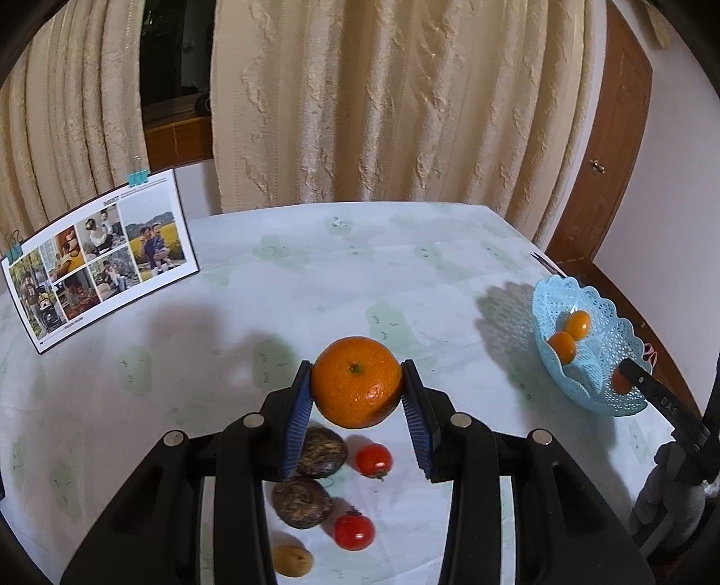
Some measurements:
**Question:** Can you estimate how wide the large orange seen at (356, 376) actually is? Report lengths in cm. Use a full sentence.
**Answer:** To fit around the large orange seen at (356, 376), the fingers should spread 4 centimeters.

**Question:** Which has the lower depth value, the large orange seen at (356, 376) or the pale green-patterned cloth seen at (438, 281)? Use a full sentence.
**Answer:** Measured from the camera, the closer of the large orange seen at (356, 376) and the pale green-patterned cloth seen at (438, 281) is the large orange.

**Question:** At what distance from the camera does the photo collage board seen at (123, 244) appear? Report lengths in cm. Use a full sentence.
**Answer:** From where the picture was taken, the photo collage board seen at (123, 244) is about 24 centimeters away.

